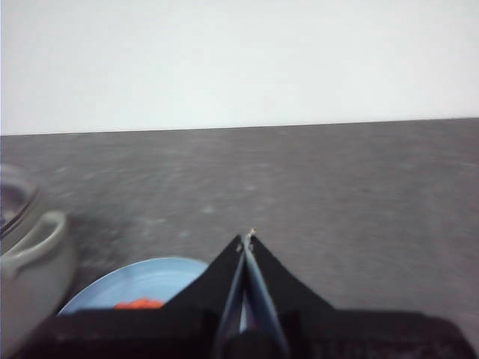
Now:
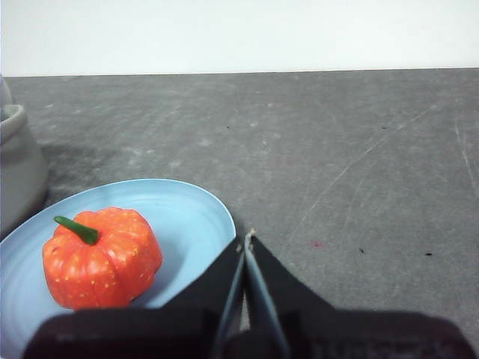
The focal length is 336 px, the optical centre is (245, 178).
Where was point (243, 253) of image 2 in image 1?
on the gripper
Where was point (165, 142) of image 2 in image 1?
[173, 210]
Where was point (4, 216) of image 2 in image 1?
[49, 306]
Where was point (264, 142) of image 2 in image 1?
[261, 208]
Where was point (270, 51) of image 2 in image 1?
[260, 108]
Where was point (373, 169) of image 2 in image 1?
[355, 236]
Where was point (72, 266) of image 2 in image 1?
out of view
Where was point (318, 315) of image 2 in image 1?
on the gripper
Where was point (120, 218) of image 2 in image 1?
hidden
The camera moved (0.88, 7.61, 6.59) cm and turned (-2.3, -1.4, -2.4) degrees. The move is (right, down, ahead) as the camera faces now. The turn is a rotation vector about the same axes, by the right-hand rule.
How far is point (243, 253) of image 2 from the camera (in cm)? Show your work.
In image 1: it moves with the camera, so can't triangulate
Depth: about 11.0 cm
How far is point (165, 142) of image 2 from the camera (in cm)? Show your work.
In image 1: (173, 210)
Lens distortion: small
With the camera's turn undone = (173, 210) rotated by (2.3, 1.4, 2.4) degrees = (181, 193)
Parallax in y = 193 - 142 = 51 px
Pixels from centre = 193 - 178 = 15 px
Depth = (focal length * move down - pixels from centre * move ahead) / parallax = (336 * 7.61 - 15 * 6.59) / 51 = (2556.96 - 98.85) / 51 = 2458.11 / 51 = 48.2 cm
